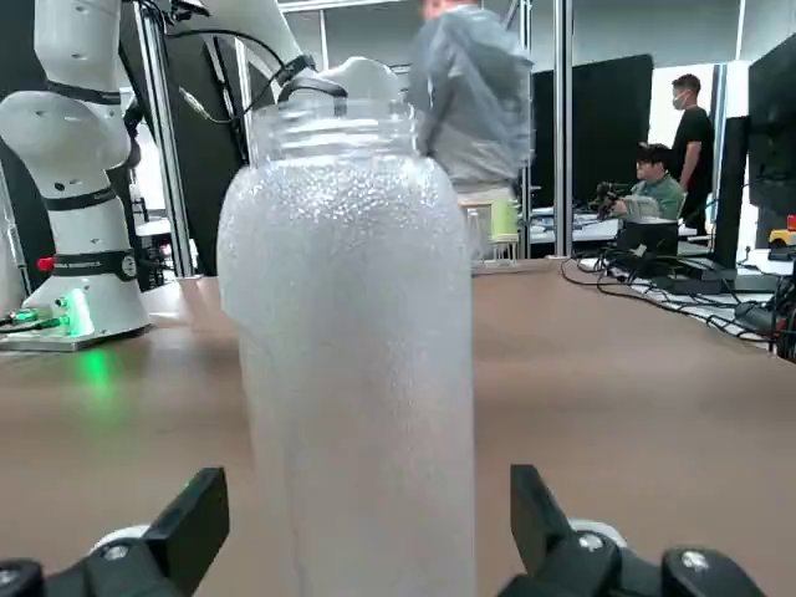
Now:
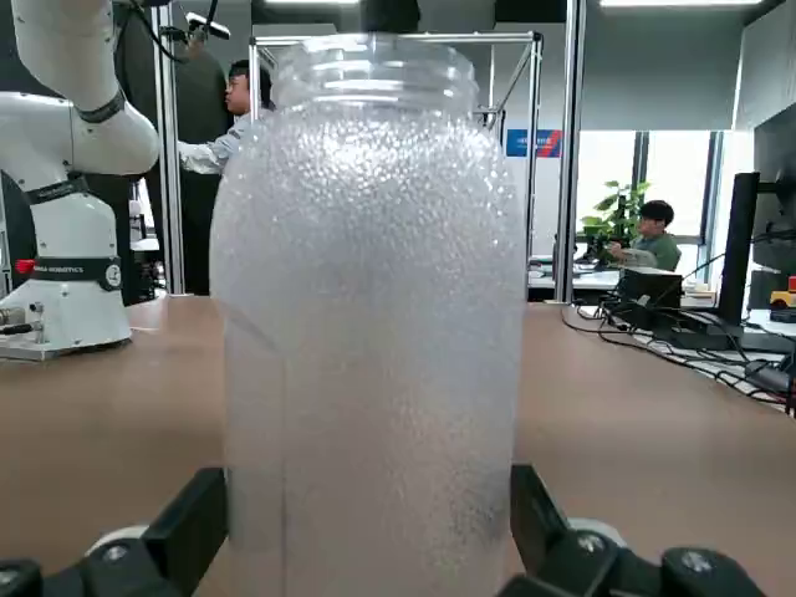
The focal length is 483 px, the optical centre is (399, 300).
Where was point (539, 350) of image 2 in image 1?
[539, 306]
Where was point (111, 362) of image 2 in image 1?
[135, 348]
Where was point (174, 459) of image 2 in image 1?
[209, 432]
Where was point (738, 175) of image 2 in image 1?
[729, 120]
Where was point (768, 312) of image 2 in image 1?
[766, 252]
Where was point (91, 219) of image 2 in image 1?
[104, 214]
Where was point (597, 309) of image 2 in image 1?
[597, 261]
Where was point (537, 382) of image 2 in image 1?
[537, 338]
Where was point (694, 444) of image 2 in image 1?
[680, 386]
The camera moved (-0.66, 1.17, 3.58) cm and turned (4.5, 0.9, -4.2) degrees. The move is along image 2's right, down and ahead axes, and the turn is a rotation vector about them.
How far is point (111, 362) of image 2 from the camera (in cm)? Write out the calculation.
Match in image 1: (135, 348)
Lens distortion: small
With the camera's turn undone = (135, 348) rotated by (-4.5, -0.9, 4.2) degrees = (118, 367)
Shift in x = 118 - 111 = 7 px, too small to triangulate
Depth ≈ 71.8 cm
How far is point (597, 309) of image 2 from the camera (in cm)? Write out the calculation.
Match in image 1: (597, 261)
Lens distortion: small
With the camera's turn undone = (597, 261) rotated by (-4.5, -0.9, 4.2) degrees = (589, 313)
Shift in x = 589 - 597 = -8 px, too small to triangulate
Depth ≈ 129.0 cm
